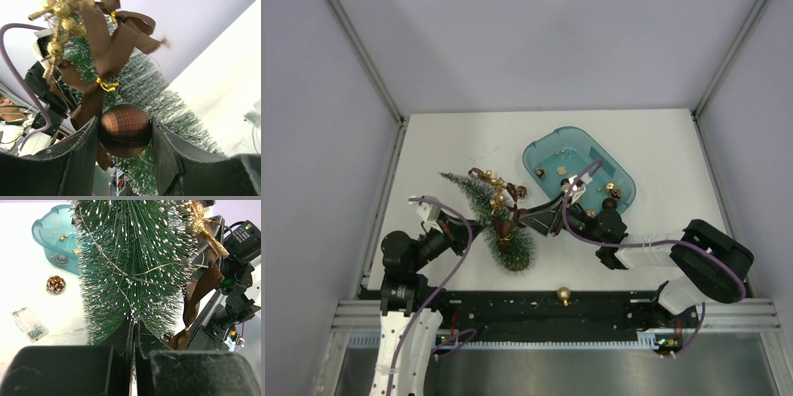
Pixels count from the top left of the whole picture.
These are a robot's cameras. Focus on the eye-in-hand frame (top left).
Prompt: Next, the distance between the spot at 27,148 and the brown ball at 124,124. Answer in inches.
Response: Close to 15.1 inches.

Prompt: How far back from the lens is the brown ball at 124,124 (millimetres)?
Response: Its depth is about 123 millimetres.

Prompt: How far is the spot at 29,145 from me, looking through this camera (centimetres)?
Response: Somewhere near 39.0 centimetres.

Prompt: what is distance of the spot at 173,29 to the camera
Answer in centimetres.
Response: Approximately 62.3 centimetres.

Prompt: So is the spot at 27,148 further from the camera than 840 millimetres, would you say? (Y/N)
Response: N

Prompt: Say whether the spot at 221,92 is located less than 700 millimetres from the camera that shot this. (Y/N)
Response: Y

